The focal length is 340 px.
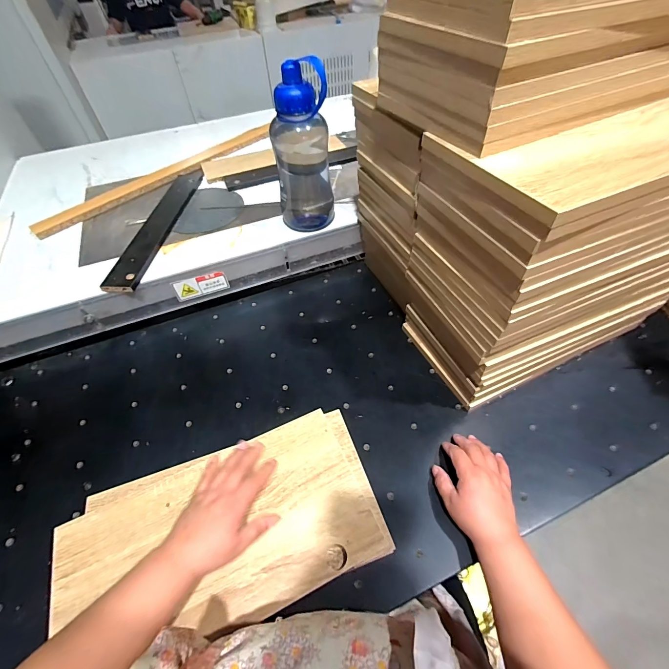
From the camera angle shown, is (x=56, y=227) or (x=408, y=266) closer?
(x=408, y=266)

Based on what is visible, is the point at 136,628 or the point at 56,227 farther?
the point at 56,227

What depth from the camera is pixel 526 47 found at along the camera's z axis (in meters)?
0.286

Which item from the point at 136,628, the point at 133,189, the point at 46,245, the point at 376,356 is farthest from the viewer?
the point at 133,189

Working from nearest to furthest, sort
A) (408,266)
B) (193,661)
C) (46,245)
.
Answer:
1. (193,661)
2. (408,266)
3. (46,245)

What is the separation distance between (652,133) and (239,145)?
90.4cm

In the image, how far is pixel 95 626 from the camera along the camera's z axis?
0.304m

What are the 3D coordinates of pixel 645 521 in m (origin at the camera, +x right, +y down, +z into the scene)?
(1.089, 0.656, 1.186)

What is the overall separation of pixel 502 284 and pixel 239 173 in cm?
71.3

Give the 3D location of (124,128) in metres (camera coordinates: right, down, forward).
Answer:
(-1.193, -1.170, 1.925)

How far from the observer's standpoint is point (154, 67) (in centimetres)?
183.6

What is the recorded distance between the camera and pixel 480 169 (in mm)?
340

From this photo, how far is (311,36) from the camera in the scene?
1.940 meters

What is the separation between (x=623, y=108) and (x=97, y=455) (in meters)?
0.865

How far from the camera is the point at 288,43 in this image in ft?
6.460

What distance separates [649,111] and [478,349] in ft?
1.120

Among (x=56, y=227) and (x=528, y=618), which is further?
(x=56, y=227)

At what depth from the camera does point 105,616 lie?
1.013 ft

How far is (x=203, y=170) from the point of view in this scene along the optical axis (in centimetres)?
85.8

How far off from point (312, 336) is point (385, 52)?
0.437 meters

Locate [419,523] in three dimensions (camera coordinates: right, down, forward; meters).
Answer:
(0.113, 0.253, 0.453)

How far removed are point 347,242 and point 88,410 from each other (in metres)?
0.580

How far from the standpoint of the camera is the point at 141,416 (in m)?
0.577
